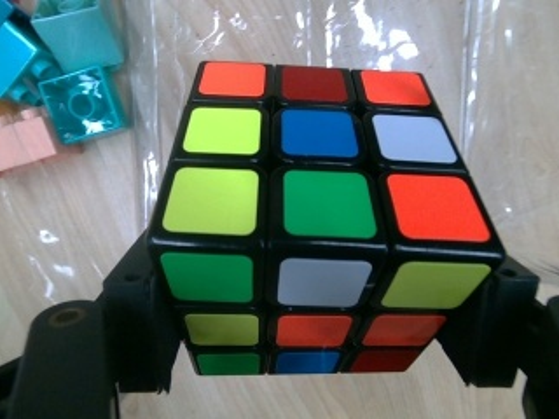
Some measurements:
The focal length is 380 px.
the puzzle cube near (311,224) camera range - 7 cm
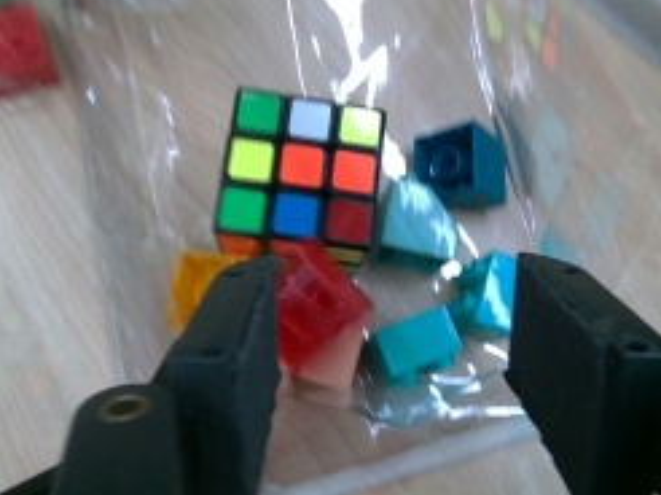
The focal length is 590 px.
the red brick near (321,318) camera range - 21 cm
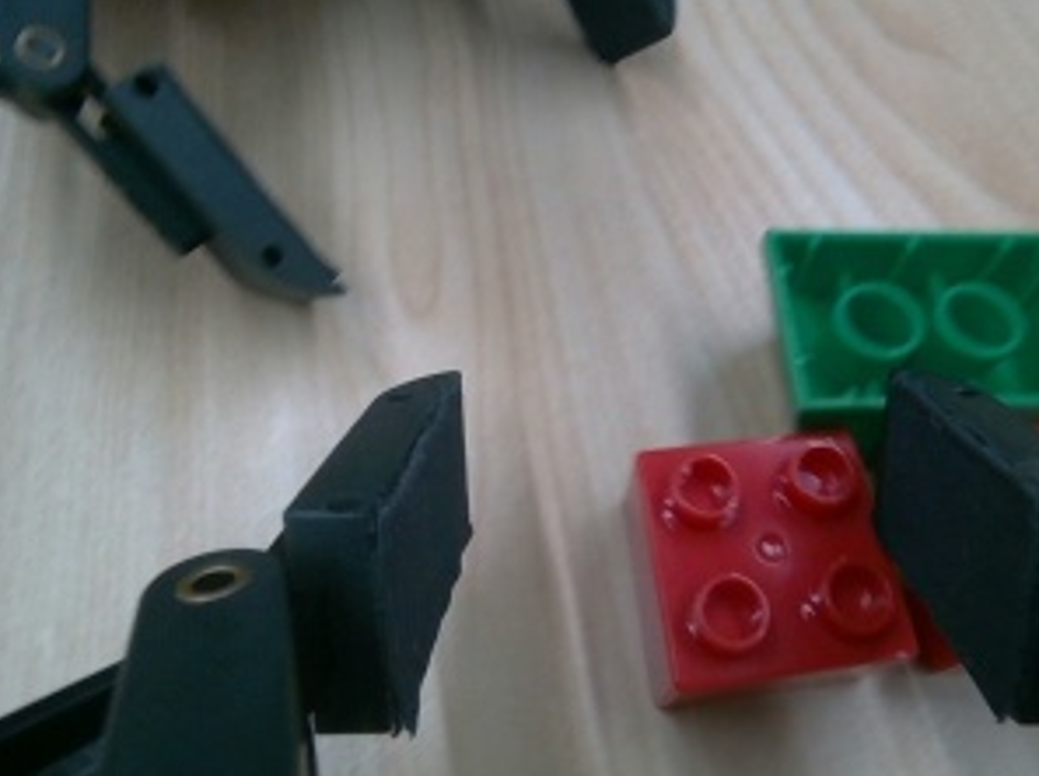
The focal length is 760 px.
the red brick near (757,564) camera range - 10 cm
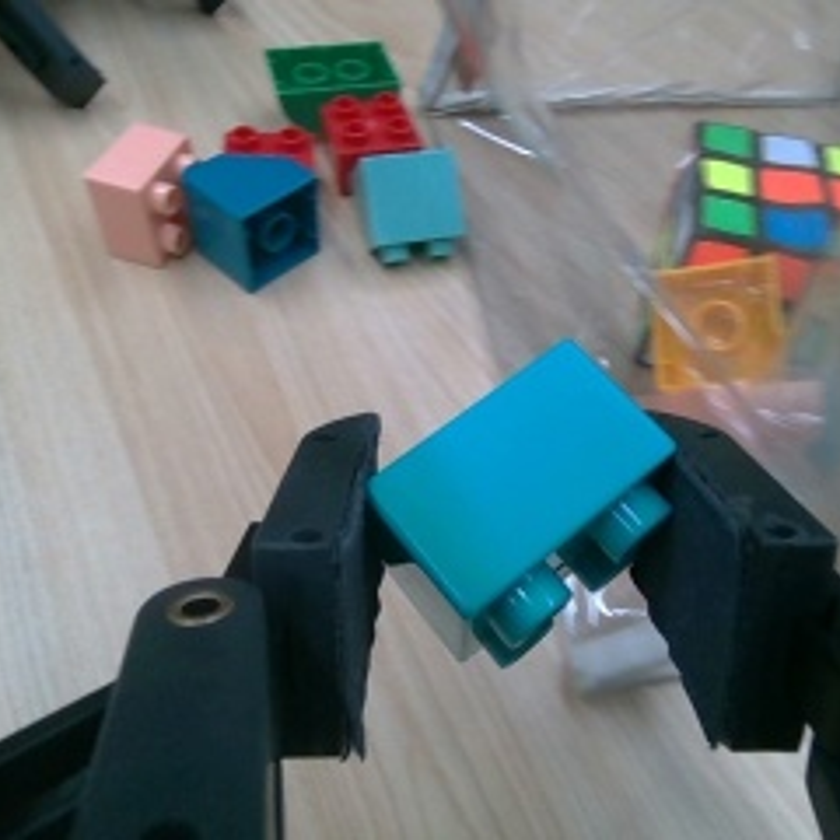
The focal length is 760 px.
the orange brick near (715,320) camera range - 20 cm
